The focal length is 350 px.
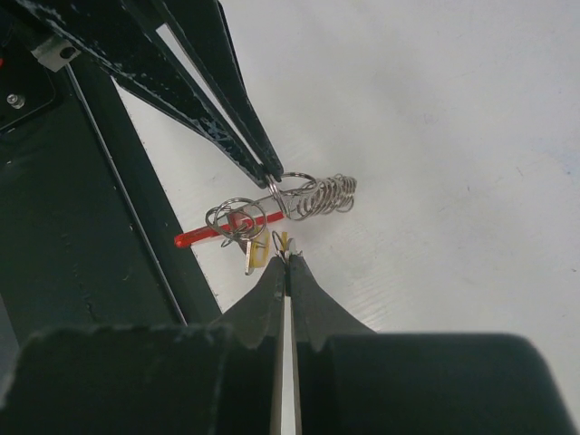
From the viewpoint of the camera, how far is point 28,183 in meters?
0.317

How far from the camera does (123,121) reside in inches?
12.84

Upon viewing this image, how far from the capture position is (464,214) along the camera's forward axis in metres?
0.283

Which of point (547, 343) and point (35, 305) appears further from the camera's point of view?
point (35, 305)

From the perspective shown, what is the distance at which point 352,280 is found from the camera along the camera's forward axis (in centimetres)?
28.3

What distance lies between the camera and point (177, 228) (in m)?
0.306

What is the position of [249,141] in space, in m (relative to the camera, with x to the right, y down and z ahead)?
(-0.015, -0.029, 0.128)

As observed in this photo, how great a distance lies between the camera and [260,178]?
13.9 cm

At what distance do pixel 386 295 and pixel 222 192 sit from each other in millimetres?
160

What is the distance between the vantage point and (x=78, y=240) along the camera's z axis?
0.306m

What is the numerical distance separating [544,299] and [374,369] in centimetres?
30.6

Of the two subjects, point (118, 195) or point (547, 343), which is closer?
point (547, 343)

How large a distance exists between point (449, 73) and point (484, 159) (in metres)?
0.081

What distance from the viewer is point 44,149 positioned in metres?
0.321

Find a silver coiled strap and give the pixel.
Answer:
(324, 195)

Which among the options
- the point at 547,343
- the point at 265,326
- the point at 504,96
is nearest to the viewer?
the point at 265,326

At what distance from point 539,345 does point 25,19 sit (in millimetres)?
354

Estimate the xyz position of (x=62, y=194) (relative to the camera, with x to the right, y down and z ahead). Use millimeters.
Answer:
(-204, -25, 313)
